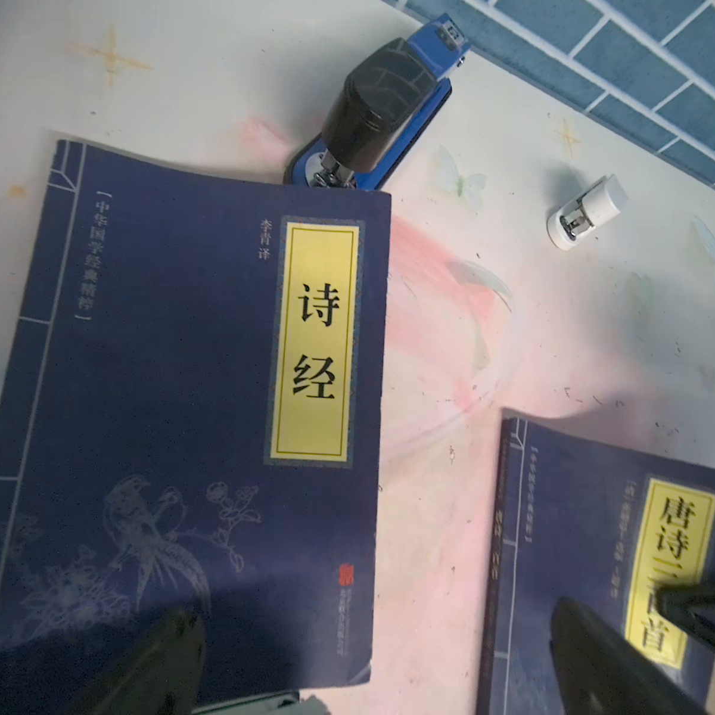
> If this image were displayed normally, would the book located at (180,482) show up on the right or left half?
Left.
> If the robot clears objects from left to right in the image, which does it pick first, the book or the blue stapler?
The book.
